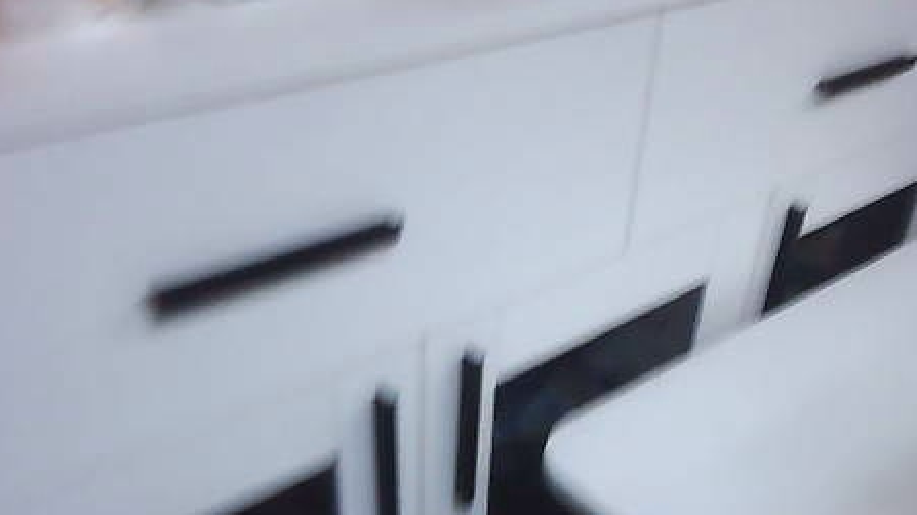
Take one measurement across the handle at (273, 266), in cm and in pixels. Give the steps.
Physical size ≈ 14.6 cm
Opposite edges: (151, 306), (401, 226)
Size in the image = sqrt((401 - 151)^2 + (306 - 226)^2) = 262 px
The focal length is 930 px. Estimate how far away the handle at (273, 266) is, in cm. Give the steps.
Distance = focal length * physical size / size in the image = 930 * 14.6 / 262 = 51.8 cm
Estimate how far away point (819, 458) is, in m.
0.71
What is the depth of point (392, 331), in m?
0.60
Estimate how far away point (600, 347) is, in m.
0.78
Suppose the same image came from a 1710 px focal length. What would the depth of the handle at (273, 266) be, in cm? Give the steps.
Distance = focal length * physical size / size in the image = 1710 * 14.6 / 262 = 95.3 cm
